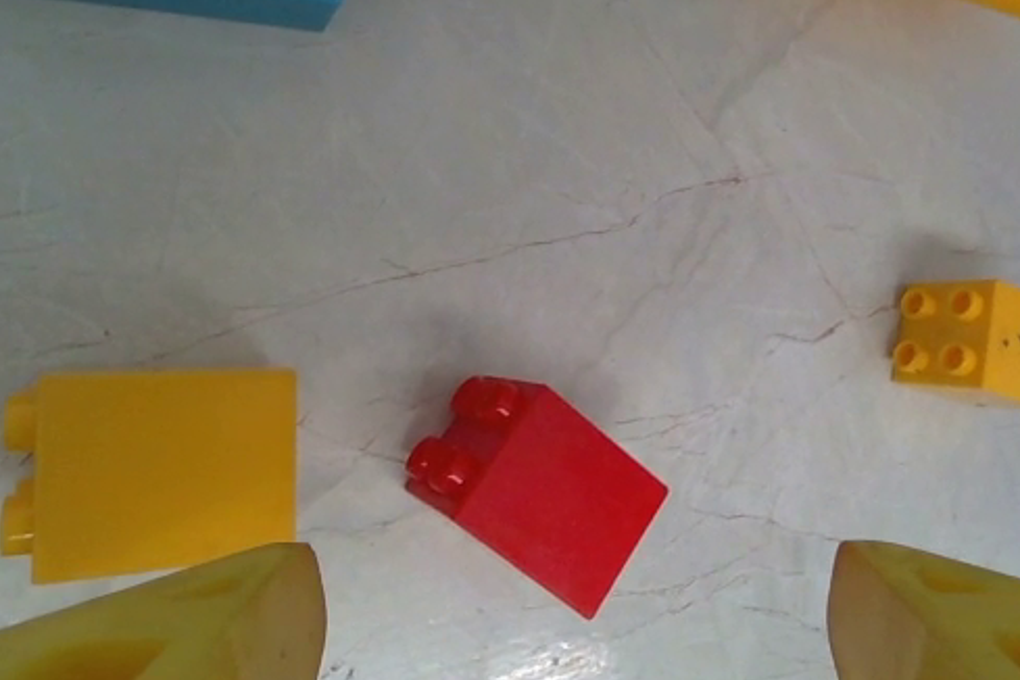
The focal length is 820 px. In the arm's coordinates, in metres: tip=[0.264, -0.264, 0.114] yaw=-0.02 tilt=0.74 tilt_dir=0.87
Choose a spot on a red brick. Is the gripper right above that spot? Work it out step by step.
Red brick: pixel (539, 491)
Spot straight below the gripper: (350, 483)
Error right in the image ≈ 0.029 m
Error up in the image ≈ 0.000 m
Image right, in the arm's axes = (cos(yaw), sin(yaw)) = (cos(-0.02), sin(-0.02)) = (1.000, -0.020)
Image up, in the arm's axes = (-sin(yaw), cos(yaw)) = (0.020, 1.000)
Move = error right × image right + error up × image up = 0.029 × (1.000, -0.020) + 0.000 × (0.020, 1.000) = (0.029, -0.001) m
Goal = tip + move = (0.264, -0.264) + (0.029, -0.001) = (0.293, -0.265) m
Length of the move = √(0.029² + (-0.001)²) = 0.029 m
Lined up (within 0.02 m)? 0.029 ≥ 0.02, so no
